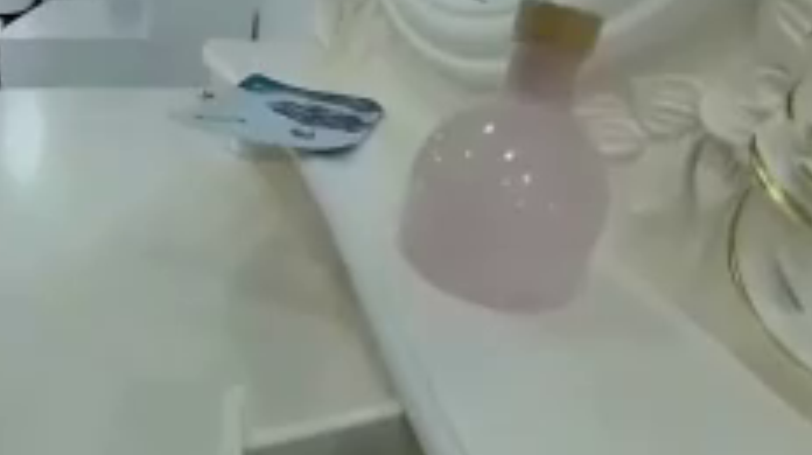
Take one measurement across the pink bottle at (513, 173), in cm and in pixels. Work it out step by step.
Actual span ≈ 10.5 cm
Edges: (477, 301), (561, 8)
Span in pixels = √((561 − 477)² + (301 − 8)²) = 305 px
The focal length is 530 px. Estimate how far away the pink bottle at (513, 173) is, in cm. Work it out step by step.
Distance from the camera = focal length × actual span ÷ span in pixels = 530 × 10.5 ÷ 305 = 18.2 cm
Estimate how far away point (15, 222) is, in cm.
35.7
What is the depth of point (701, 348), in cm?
18.3
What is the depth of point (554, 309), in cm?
19.1
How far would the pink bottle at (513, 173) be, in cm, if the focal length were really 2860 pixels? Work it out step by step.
Distance from the camera = focal length × actual span ÷ span in pixels = 2860 × 10.5 ÷ 305 = 98.5 cm
